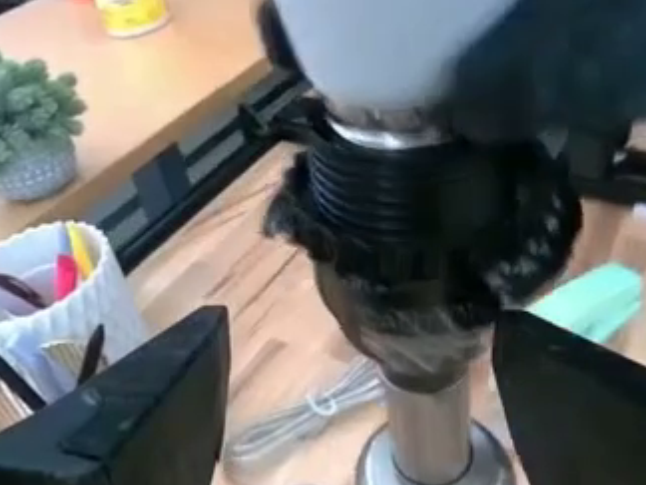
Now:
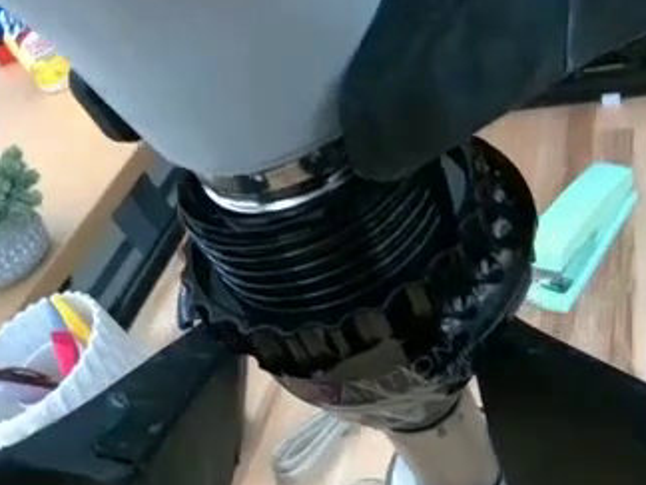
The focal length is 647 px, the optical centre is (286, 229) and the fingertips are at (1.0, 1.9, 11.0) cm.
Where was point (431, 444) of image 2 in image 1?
[425, 410]
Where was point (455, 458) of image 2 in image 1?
[439, 432]
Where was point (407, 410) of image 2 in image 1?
[429, 356]
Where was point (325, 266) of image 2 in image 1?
[405, 205]
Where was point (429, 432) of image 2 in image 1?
[429, 397]
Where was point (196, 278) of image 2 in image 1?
[295, 191]
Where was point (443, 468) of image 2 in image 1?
[425, 440]
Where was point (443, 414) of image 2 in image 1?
[450, 380]
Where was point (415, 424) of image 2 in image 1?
[428, 376]
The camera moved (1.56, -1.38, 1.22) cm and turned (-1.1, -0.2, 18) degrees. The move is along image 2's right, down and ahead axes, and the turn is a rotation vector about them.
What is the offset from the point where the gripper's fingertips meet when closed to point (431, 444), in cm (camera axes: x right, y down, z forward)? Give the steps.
Match in image 1: (425, 410)
Lens distortion: small
With the camera's turn undone = (425, 410) rotated by (1.1, 0.2, -18) degrees = (474, 345)
Shift in y = 345 - 444 = -99 px
Pixels from centre = 345 - 229 = 116 px
Depth = (focal length * move down - pixels from centre * move ahead) / shift = (647 * (-1.38) - 116 * 1.22) / (-99) = (-892.86 - 141.52) / (-99) = -1034.38 / (-99) = 10.4 cm
Right of the camera = (x - centre x) * depth / focal length = (431 - 286) * 10.4 / 647 = 2.3 cm
Down from the camera = (y - centre y) * depth / focal length = (444 - 229) * 10.4 / 647 = 3.5 cm
From the fingertips = (right, down, depth) - fingertips = (2.3, 3.5, 10.4) - (1.0, 1.9, 11.0) = (1.3, 1.6, -0.6) cm
Is that point where the fingertips would close? maybe
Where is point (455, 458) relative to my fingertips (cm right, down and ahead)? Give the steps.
Match in image 1: (439, 432)
Lens distortion: small
With the camera's turn undone = (439, 432) rotated by (1.1, 0.2, -18) degrees = (494, 362)
Shift in y = 362 - 458 = -96 px
Pixels from centre = 362 - 229 = 133 px
Depth = (focal length * move down - pixels from centre * move ahead) / shift = (647 * (-1.38) - 133 * 1.22) / (-96) = (-892.86 - 162.26) / (-96) = -1055.12 / (-96) = 11.0 cm
Right of the camera = (x - centre x) * depth / focal length = (455 - 286) * 11.0 / 647 = 2.9 cm
Down from the camera = (y - centre y) * depth / focal length = (458 - 229) * 11.0 / 647 = 3.9 cm
From the fingertips = (right, down, depth) - fingertips = (2.9, 3.9, 11.0) - (1.0, 1.9, 11.0) = (1.9, 2.0, 0.0) cm
Is that point where the fingertips would close? no
